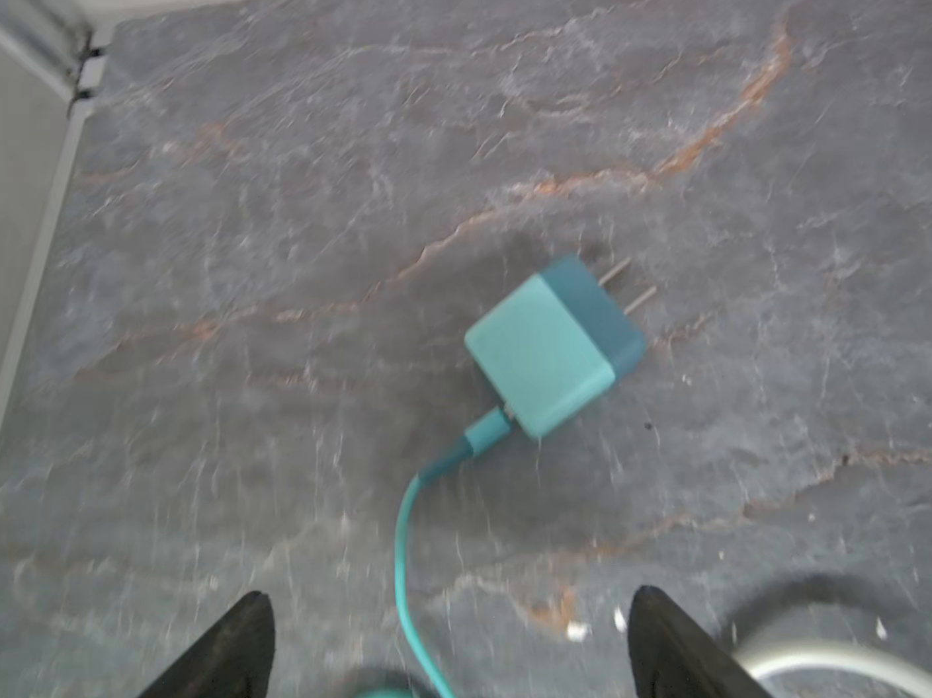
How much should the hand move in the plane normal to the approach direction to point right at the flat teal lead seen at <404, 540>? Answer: 0.017m left, 0.038m down.
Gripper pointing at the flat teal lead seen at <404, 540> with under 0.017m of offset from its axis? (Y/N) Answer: N.
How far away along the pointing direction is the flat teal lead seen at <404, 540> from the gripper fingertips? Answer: Approx. 0.057m.
